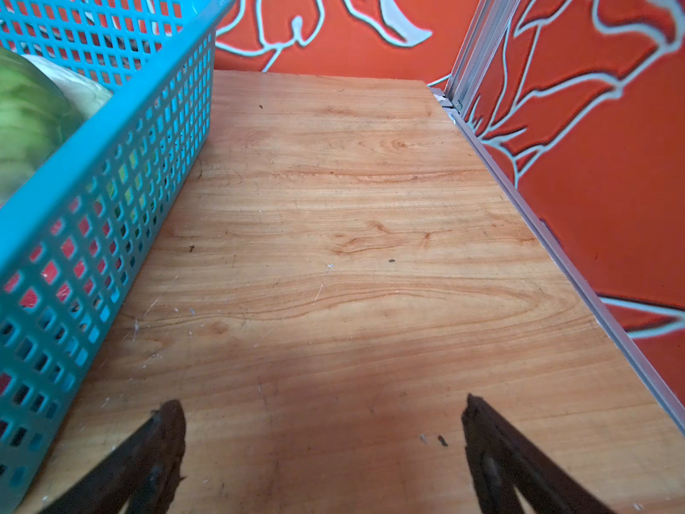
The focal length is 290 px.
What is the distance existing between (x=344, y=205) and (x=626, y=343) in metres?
0.27

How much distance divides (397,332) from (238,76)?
13.86 inches

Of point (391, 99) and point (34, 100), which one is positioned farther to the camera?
point (391, 99)

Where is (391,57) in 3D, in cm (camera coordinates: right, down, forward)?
(7.0, -27.3, 41.6)

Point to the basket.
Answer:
[78, 200]

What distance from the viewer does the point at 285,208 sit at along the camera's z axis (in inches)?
9.23

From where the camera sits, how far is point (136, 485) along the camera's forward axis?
0.07m

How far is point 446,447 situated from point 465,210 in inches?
7.26

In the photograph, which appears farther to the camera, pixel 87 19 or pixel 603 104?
pixel 603 104

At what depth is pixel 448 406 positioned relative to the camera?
0.553ft

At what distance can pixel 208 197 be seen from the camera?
22.6cm

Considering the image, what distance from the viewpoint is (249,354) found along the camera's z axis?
0.539ft

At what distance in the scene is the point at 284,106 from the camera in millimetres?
327

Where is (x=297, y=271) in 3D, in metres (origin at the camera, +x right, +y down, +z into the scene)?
(-0.032, 0.009, 0.201)

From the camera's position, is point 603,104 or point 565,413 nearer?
point 565,413

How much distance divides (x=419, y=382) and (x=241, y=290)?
12.1 centimetres

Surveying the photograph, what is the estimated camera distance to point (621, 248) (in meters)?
0.28

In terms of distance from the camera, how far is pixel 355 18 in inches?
14.62
